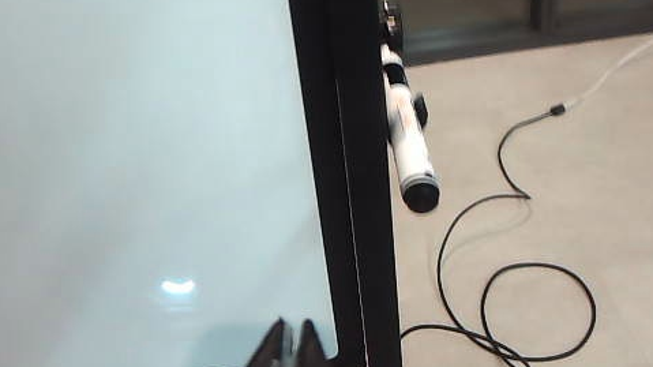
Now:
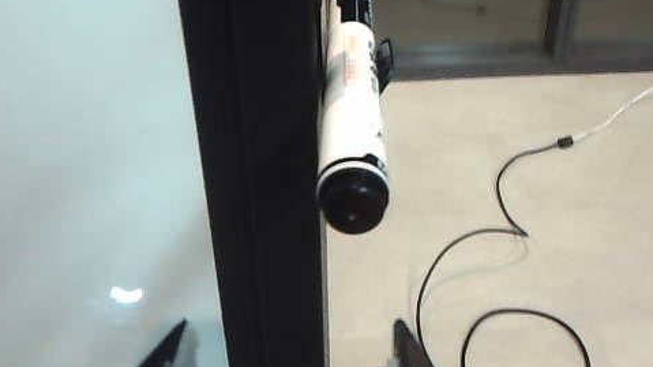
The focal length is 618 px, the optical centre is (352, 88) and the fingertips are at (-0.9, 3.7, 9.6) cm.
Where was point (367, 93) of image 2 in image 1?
[418, 134]
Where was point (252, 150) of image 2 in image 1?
[349, 173]
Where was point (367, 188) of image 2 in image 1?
[429, 190]
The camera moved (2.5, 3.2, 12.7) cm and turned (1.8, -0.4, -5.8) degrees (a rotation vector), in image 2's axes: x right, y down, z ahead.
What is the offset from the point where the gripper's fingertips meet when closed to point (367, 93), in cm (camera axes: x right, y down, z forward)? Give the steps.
In image 1: (418, 134)
Lens distortion: small
Corrected for the turn = (418, 134) rotated by (-1.8, 0.4, 5.8) degrees = (417, 160)
Disparity in y = 160 - 93 = 67 px
Pixels from centre = 160 - 88 = 72 px
Depth = (focal length * move down - pixels from centre * move ahead) / disparity = (618 * 3.2 - 72 * 12.7) / 67 = (1977.6 - 914.4) / 67 = 1063.2 / 67 = 15.9 cm
Right of the camera = (x - centre x) * depth / focal length = (367 - 352) * 15.9 / 618 = 0.4 cm
Down from the camera = (y - centre y) * depth / focal length = (93 - 88) * 15.9 / 618 = 0.1 cm
Offset = (right, down, depth) - fingertips = (0.4, 0.1, 15.9) - (-0.9, 3.7, 9.6) = (1.3, -3.6, 6.3) cm
Between the fingers? no
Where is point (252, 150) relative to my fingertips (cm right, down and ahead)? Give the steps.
In image 1: (349, 173)
Lens distortion: small
Corrected for the turn = (349, 173) rotated by (-1.8, 0.4, 5.8) degrees = (344, 192)
Disparity in x = 344 - 252 = 92 px
Pixels from centre = 344 - 352 = -8 px
Depth = (focal length * move right - pixels from centre * move ahead) / disparity = (618 * 2.5 - (-8) * 12.7) / 92 = (1545 - (-101.6)) / 92 = 1646.6 / 92 = 17.9 cm
Right of the camera = (x - centre x) * depth / focal length = (252 - 352) * 17.9 / 618 = -2.9 cm
Down from the camera = (y - centre y) * depth / focal length = (150 - 88) * 17.9 / 618 = 1.8 cm
Offset = (right, down, depth) - fingertips = (-2.9, 1.8, 17.9) - (-0.9, 3.7, 9.6) = (-2.0, -1.9, 8.3) cm
Between the fingers? no
